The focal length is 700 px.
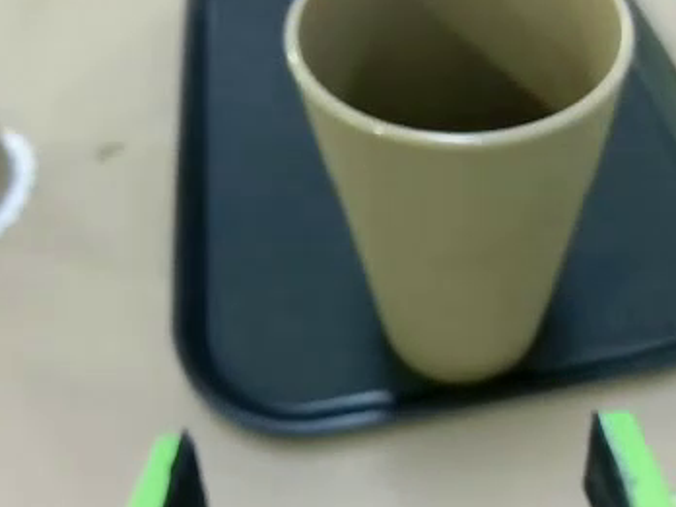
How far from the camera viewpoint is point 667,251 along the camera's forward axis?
29.7cm

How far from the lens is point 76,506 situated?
0.272 metres

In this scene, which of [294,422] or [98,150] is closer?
[294,422]

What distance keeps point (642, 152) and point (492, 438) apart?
0.162 metres

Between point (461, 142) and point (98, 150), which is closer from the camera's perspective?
point (461, 142)

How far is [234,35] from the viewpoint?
1.334ft

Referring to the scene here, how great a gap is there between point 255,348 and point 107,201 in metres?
0.122

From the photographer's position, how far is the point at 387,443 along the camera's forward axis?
273 mm

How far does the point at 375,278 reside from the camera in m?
0.228

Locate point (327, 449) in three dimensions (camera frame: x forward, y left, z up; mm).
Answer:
(275, 4, -78)

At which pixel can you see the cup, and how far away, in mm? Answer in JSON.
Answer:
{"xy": [461, 138], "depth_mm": 142}

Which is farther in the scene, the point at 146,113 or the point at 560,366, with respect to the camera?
the point at 146,113

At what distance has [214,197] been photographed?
343mm

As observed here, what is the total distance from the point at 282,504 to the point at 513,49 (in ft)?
0.611

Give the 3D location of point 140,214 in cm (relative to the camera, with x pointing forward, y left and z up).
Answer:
(34.9, 10.0, 1.9)

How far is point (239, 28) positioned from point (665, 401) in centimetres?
31.1

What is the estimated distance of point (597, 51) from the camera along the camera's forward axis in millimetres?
179

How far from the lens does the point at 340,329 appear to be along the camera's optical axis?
29.8cm
